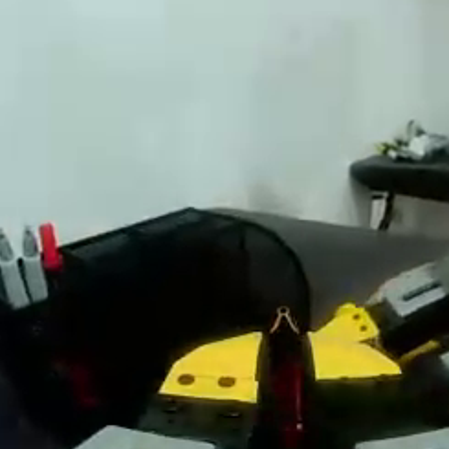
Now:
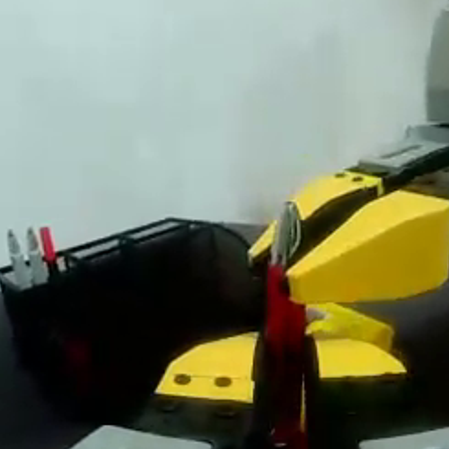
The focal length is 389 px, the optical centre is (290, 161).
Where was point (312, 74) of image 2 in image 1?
[326, 58]
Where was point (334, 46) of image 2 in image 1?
[349, 32]
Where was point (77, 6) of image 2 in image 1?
out of view
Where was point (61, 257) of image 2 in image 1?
[60, 255]
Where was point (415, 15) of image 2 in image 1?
[426, 10]
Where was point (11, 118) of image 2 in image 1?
[5, 77]
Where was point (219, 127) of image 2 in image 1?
[229, 105]
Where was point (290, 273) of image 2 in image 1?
moved
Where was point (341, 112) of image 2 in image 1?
[350, 101]
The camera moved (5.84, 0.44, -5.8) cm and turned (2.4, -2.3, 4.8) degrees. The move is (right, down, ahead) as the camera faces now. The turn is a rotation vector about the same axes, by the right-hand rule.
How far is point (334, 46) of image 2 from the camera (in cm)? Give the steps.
Same point in image 1: (349, 32)
Lens distortion: too large to triangulate
Depth by eye ≈ 127.8 cm
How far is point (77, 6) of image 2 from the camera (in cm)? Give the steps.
Same point in image 1: out of view, so can't triangulate
Depth by eye ≈ 56.6 cm
